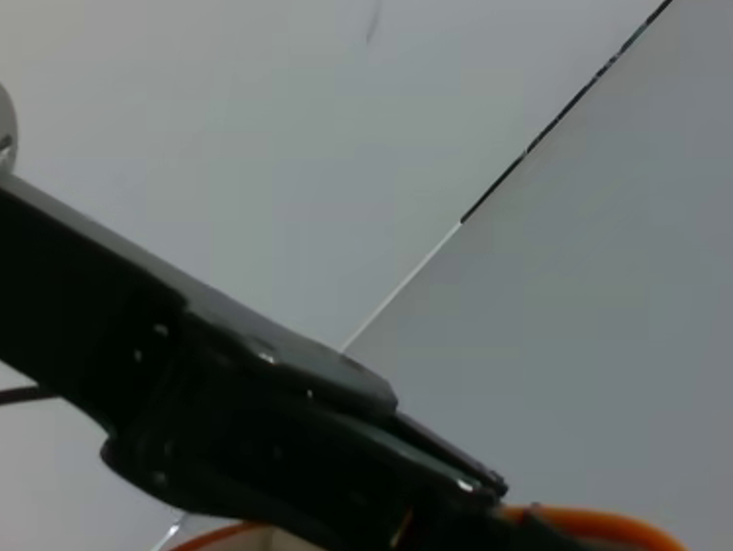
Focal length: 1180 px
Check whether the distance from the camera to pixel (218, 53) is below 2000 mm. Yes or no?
Yes.

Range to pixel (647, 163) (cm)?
78.2 cm.

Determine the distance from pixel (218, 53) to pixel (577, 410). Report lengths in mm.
308 mm.

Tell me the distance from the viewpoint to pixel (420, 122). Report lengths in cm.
81.2 cm.

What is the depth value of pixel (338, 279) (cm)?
83.4 cm.

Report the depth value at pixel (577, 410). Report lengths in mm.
704 mm.

